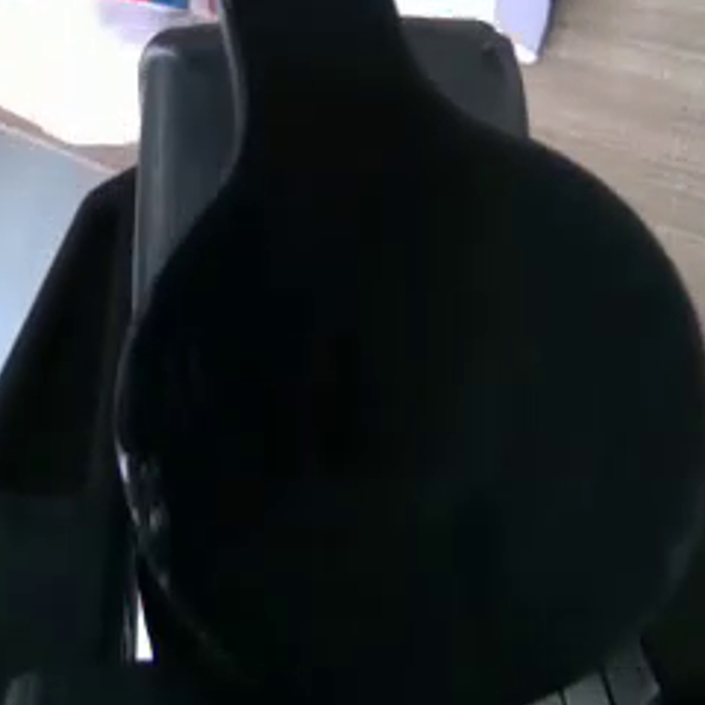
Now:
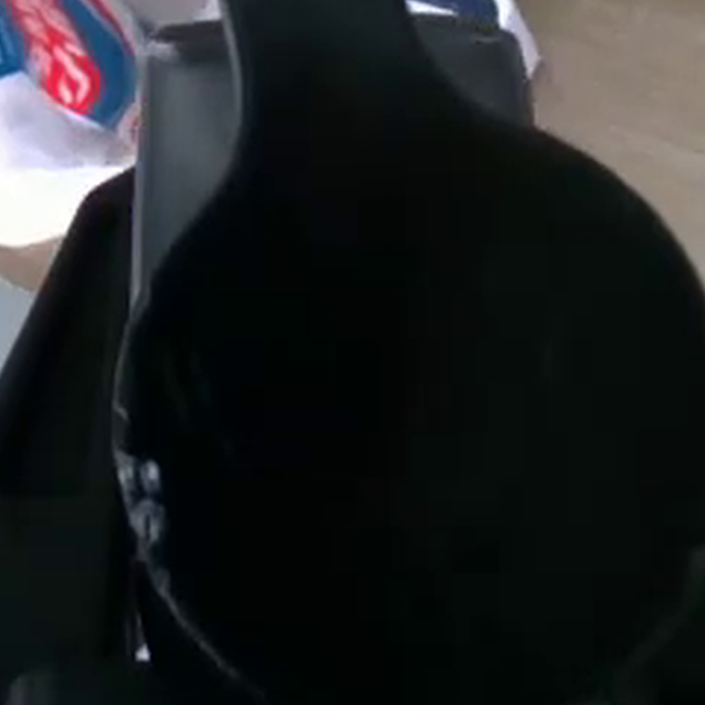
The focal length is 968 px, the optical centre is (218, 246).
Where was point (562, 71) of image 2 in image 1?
out of view
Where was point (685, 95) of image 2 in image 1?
out of view
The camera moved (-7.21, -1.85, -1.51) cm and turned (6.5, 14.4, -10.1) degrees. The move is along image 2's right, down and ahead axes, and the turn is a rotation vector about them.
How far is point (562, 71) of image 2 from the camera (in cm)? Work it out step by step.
In image 1: out of view, so can't triangulate
Estimated depth ≈ 45.8 cm
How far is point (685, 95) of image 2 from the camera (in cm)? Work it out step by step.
In image 1: out of view, so can't triangulate
Estimated depth ≈ 43.0 cm
